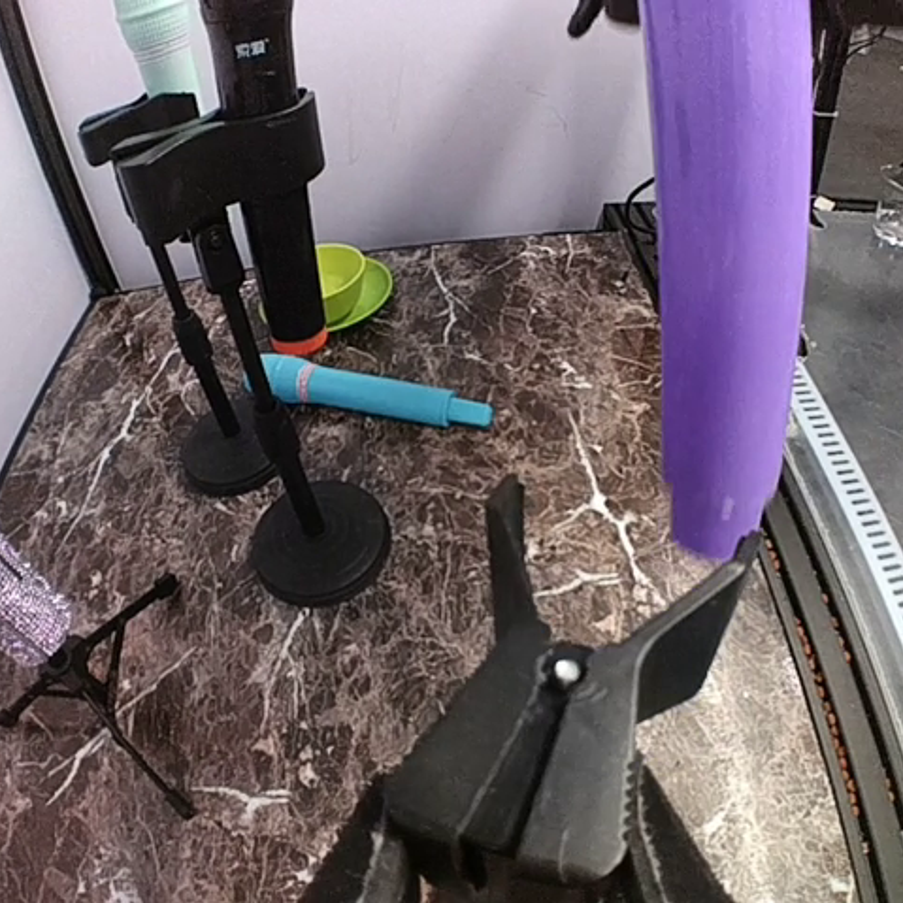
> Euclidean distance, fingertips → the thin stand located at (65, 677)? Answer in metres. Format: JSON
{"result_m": 0.372}
